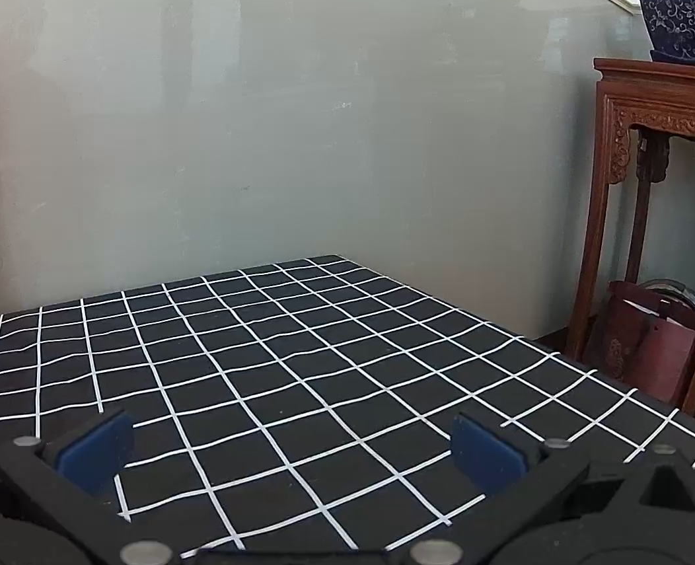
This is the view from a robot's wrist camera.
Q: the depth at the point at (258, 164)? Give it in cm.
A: around 57.3cm
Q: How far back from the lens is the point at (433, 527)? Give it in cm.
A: around 21.1cm
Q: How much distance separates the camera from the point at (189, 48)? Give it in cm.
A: around 49.1cm
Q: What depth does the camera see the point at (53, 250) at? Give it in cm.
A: around 46.4cm
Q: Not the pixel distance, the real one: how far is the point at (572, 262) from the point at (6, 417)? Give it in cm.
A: around 105.1cm
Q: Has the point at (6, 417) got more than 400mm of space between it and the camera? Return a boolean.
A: false
